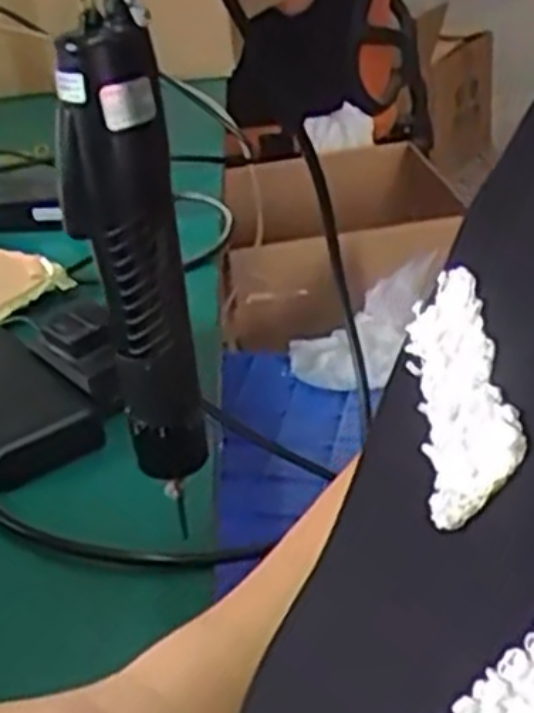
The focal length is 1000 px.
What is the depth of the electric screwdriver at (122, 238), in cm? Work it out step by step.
Edge pixels: (92, 8), (152, 477)
True size across the line of sight ≈ 20.4 cm
Size in the image = √((152 - 92)² + (477 - 8)²) = 473 px
Depth = focal length × true size / size in the image = 1000 × 20.4 / 473 = 43.1 cm
